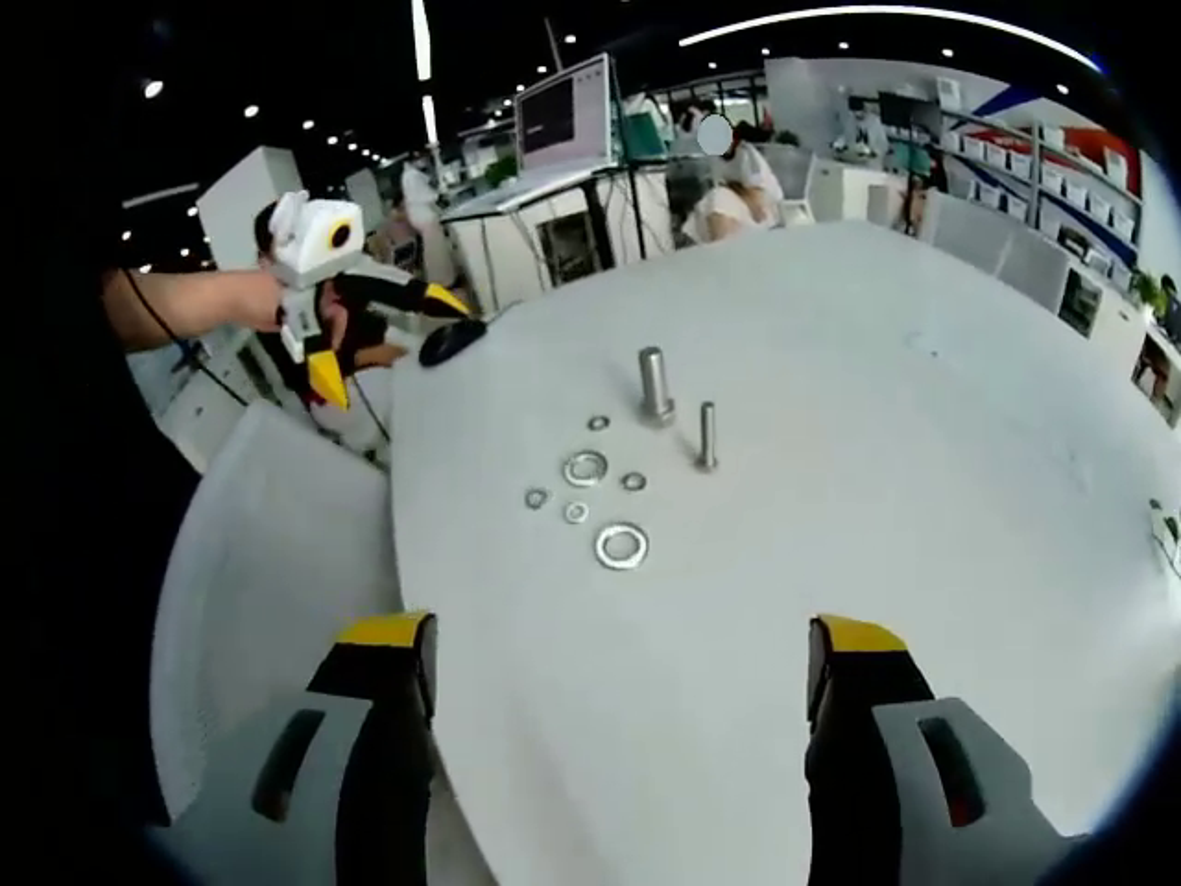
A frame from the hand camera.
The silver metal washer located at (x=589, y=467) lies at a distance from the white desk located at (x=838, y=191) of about 123.8 inches.
